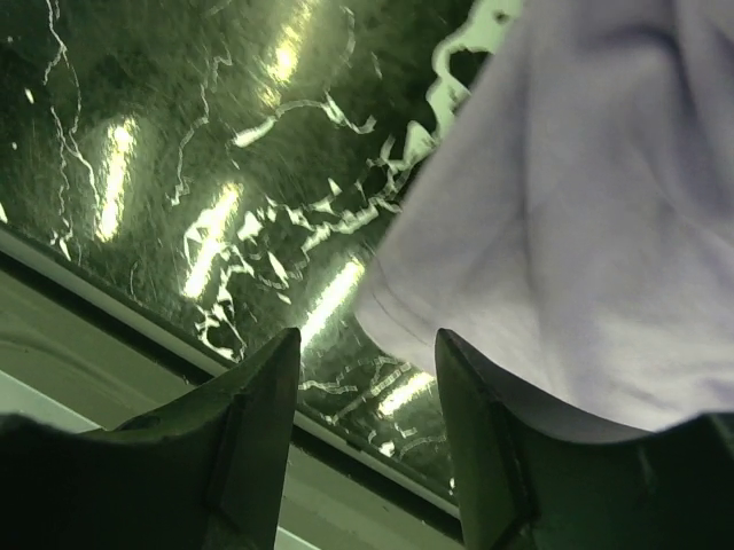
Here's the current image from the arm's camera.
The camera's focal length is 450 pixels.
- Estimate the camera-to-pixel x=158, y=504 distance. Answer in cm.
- 5.7 cm
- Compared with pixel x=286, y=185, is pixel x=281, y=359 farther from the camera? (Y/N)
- N
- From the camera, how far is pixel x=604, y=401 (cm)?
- 17.5 cm
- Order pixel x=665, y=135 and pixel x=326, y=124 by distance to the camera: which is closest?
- Pixel x=665, y=135
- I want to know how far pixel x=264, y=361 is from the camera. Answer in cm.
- 11.1 cm
